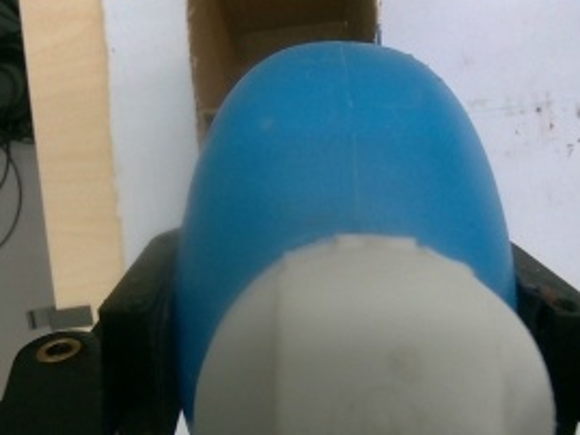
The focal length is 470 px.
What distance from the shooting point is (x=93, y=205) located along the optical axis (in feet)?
1.470

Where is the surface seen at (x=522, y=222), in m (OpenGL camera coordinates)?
(0.197, -0.005, -0.399)

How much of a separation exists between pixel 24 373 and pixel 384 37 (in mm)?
401

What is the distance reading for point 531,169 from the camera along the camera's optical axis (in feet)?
1.303

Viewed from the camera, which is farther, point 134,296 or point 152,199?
point 152,199

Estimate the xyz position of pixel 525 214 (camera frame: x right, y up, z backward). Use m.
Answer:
(0.199, 0.003, -0.399)

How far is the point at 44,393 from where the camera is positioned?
60mm

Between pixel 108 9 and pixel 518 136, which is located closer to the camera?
pixel 518 136

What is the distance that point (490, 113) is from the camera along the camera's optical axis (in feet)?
1.307

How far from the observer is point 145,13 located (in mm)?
423

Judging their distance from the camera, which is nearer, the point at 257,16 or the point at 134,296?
the point at 134,296

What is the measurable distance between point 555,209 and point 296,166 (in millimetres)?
393

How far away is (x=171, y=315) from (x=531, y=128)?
1.304 feet

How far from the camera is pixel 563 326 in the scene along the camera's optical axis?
73 millimetres

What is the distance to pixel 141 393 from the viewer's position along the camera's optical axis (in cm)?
7.4

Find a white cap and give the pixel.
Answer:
(369, 367)

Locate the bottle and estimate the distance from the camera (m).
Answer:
(341,164), 0.072 m

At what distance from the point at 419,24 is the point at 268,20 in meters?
0.128

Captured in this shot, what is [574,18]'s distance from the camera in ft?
1.282
